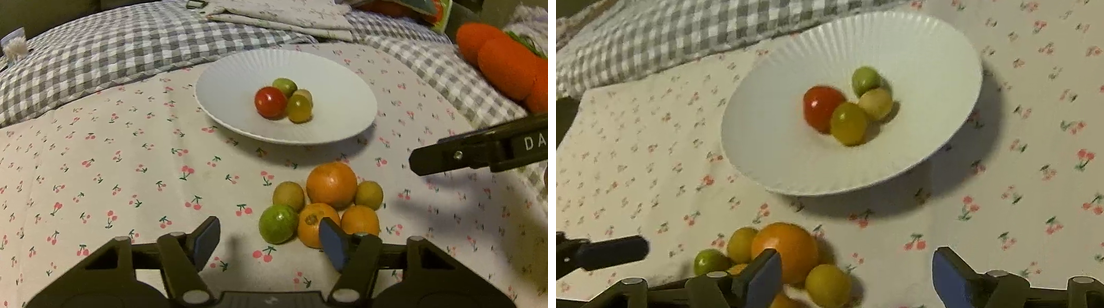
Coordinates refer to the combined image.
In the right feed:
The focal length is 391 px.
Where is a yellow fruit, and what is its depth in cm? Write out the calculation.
Position in the image: (827, 286)
Edge pixels: (809, 273), (849, 301)
Size in pixels = √((849 - 809)² + (301 - 273)²) = 49 px
Actual size ≈ 2.8 cm
Depth = focal length × actual size / size in pixels = 391 × 2.8 / 49 = 22.3 cm
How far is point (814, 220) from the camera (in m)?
0.27
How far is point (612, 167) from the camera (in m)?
0.40
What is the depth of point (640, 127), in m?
0.44
